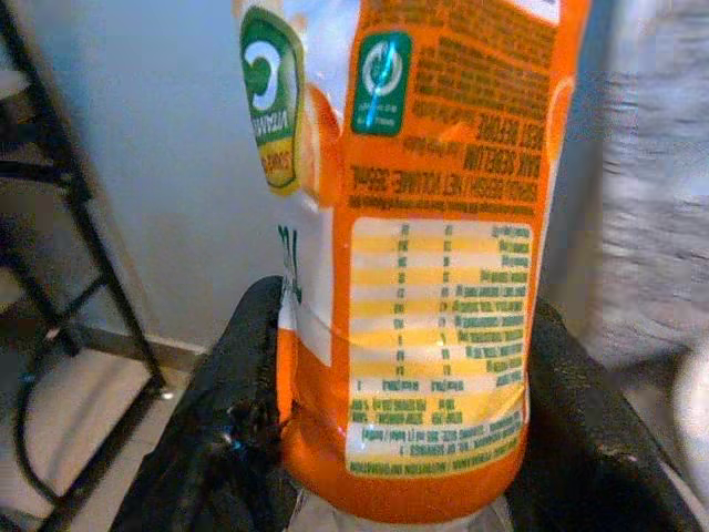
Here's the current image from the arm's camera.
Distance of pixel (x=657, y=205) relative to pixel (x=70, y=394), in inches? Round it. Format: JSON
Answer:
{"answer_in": 42}
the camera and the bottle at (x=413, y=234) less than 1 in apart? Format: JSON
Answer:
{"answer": false}
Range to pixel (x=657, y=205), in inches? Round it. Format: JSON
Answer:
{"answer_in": 12}
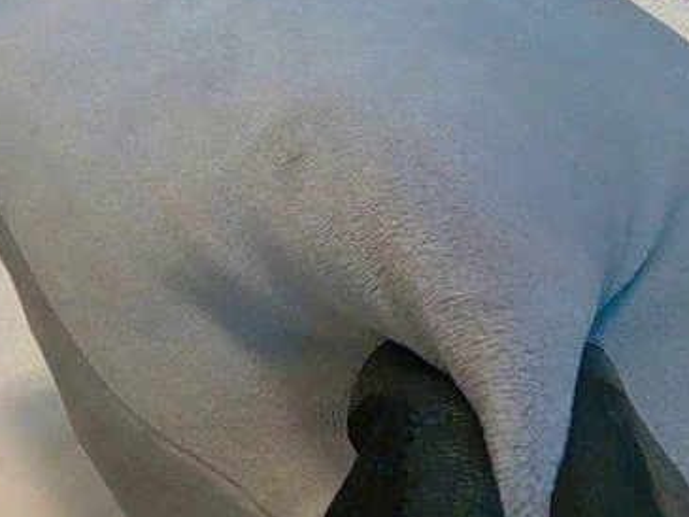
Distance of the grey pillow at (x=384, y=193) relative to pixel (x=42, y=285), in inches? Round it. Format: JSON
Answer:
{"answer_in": 4}
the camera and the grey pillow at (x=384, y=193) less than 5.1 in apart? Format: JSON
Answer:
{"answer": true}
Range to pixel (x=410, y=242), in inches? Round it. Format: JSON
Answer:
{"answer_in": 3}
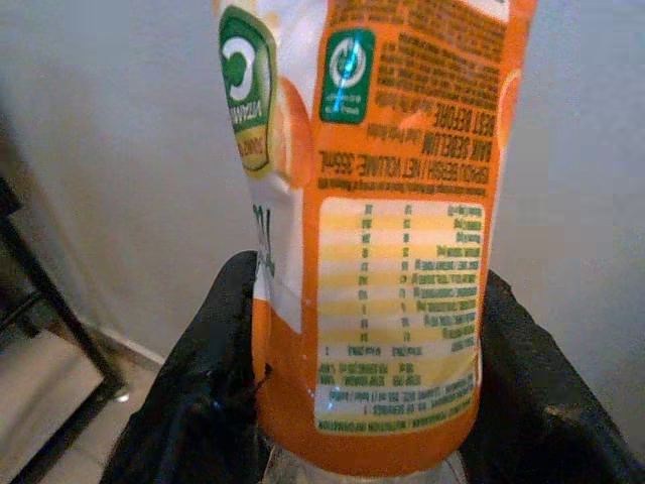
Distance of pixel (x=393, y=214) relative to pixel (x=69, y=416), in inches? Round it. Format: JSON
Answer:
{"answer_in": 37}
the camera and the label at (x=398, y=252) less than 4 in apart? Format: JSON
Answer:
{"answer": true}
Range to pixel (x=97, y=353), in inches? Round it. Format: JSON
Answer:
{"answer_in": 31}
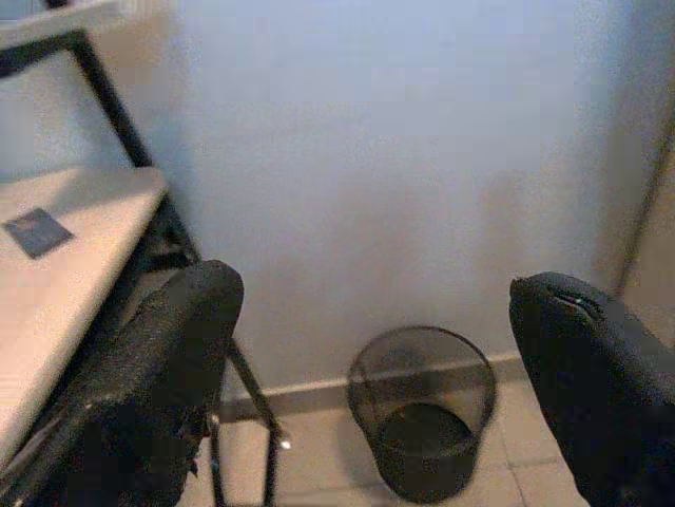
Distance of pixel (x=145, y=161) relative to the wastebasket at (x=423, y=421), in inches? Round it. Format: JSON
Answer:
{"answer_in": 29}
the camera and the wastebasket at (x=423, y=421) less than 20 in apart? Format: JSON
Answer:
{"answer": false}
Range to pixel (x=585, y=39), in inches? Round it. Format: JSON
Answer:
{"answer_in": 22}
